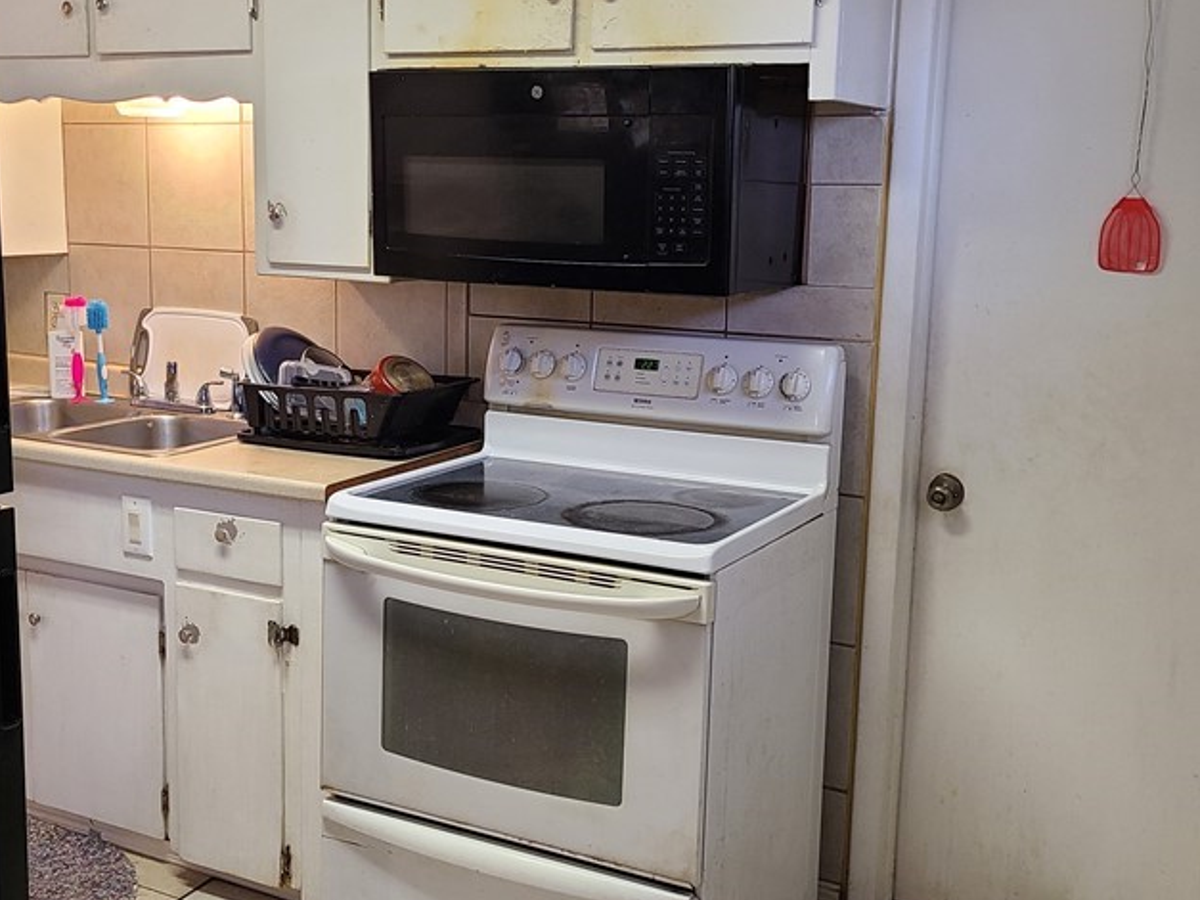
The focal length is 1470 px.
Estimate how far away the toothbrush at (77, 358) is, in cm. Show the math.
Edge pixels: (75, 295), (73, 399)
Real size across the view: about 26.3 cm
Size in the image = sqrt((75 - 73)^2 + (399 - 295)^2) = 104 px
Depth = focal length * real size / size in the image = 1470 * 26.3 / 104 = 371.7 cm
